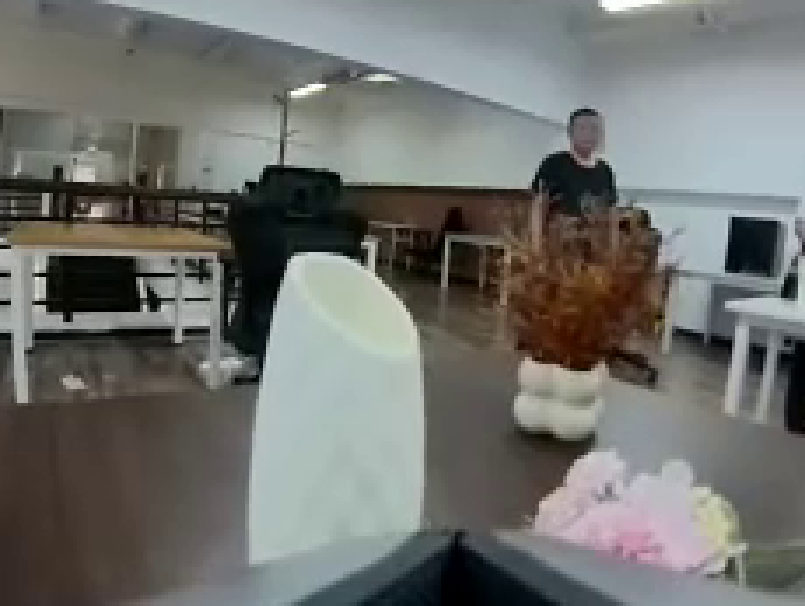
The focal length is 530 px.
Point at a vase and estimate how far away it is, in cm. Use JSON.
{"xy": [341, 408], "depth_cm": 18.1}
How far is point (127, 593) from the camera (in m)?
0.255
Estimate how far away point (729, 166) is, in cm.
433.0
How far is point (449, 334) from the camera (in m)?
4.107
